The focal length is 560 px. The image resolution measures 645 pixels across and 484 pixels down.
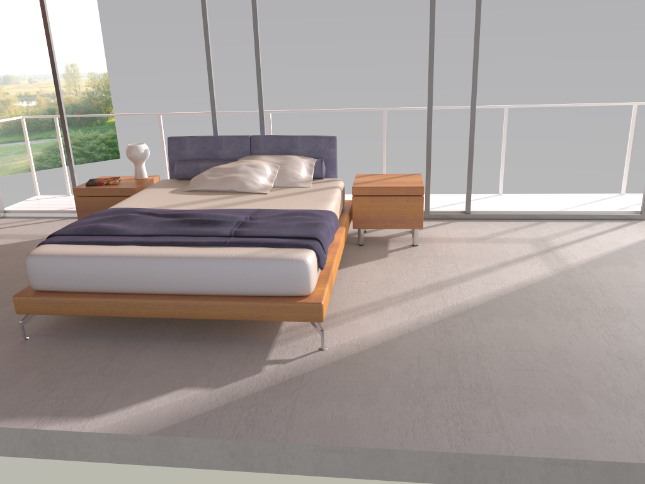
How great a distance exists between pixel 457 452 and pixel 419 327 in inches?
46.8

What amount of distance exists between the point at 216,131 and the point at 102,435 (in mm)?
3805

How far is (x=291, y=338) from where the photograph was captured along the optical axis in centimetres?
350

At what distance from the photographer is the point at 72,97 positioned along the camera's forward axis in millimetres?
22730

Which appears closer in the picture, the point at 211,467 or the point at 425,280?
the point at 211,467

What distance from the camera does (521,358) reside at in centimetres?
317

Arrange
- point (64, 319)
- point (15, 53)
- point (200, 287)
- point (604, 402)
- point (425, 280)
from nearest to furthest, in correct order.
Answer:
point (604, 402) < point (200, 287) < point (64, 319) < point (425, 280) < point (15, 53)

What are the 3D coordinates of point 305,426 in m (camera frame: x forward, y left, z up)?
(2.65, 0.08, -0.88)

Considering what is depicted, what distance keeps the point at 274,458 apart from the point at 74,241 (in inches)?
78.3

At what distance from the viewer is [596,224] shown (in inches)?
218

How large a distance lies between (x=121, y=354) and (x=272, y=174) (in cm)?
221

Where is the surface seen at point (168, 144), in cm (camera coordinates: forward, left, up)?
(552, 152, 96)

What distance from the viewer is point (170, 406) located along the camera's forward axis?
2843mm

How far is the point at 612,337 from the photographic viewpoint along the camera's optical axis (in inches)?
133

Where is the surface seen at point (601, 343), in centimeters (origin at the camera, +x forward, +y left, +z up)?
(331, -165, -60)

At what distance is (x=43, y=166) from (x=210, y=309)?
72.6ft

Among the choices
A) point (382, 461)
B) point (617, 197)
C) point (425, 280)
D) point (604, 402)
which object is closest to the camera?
point (382, 461)

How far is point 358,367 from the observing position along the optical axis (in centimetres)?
314

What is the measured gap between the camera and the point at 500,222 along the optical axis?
5681mm

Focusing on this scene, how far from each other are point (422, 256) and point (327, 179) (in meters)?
1.16

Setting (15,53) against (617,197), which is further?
(15,53)

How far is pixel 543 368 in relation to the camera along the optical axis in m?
3.06

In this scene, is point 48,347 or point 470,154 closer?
point 48,347
